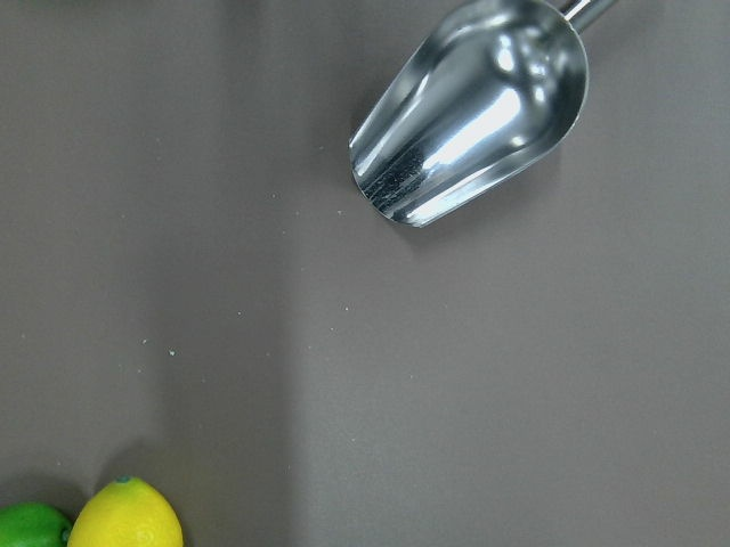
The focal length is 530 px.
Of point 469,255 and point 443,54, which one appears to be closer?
point 443,54

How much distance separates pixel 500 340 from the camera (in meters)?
0.344

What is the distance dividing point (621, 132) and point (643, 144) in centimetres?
1.6

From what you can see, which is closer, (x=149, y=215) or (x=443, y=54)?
(x=443, y=54)

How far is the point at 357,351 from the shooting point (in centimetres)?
34.5

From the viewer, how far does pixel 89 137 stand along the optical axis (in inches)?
13.43

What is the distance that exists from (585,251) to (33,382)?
37.2 centimetres

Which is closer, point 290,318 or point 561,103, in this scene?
point 561,103

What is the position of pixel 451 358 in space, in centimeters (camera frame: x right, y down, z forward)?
(5.5, 5.7, 34.5)

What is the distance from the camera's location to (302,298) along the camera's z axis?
1.129ft

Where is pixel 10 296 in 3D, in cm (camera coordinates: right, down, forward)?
(-23.3, 1.6, 34.5)

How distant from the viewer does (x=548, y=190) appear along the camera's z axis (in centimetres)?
34.0

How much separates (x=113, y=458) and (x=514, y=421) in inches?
10.47

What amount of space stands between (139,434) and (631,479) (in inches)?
12.81

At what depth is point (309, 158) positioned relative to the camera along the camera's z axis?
341mm

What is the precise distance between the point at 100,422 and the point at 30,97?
21.7 centimetres

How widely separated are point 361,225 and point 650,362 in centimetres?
20.9

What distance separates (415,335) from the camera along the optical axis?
34.4cm

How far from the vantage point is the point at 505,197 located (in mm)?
341

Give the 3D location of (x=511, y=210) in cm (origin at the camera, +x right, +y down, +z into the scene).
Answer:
(9.4, -4.0, 34.1)

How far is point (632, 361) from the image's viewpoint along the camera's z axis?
344 mm
